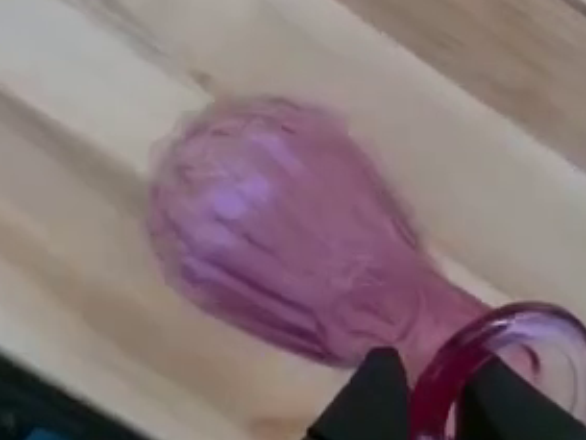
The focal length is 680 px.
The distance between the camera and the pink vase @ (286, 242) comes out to 220 mm.
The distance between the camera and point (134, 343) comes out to 271 mm.
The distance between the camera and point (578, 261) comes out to 238 mm.
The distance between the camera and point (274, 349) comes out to 264 mm.
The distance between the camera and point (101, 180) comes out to 256 mm.
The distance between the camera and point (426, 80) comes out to 230 mm.
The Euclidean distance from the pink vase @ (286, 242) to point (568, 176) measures 102 mm.
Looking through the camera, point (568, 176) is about 231 mm away.
